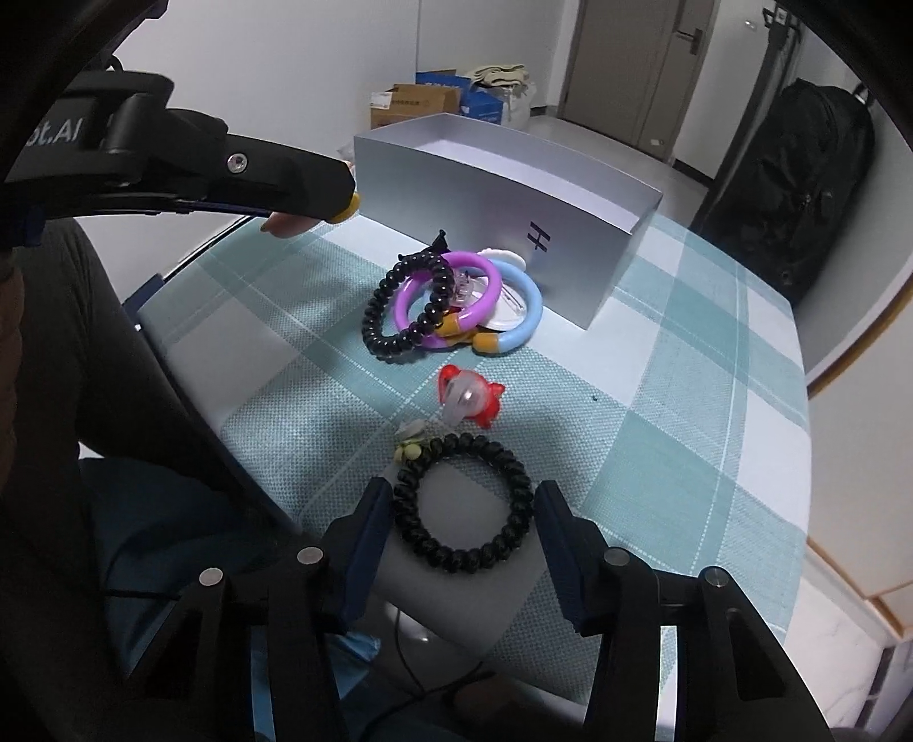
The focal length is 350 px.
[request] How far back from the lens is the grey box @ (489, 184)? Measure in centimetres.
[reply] 14.9 cm.
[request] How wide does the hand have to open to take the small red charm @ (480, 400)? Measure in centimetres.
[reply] 1.4 cm.
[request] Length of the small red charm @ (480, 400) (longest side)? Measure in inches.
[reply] 1.1 in.
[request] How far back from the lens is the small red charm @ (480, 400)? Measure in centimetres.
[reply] 13.3 cm.
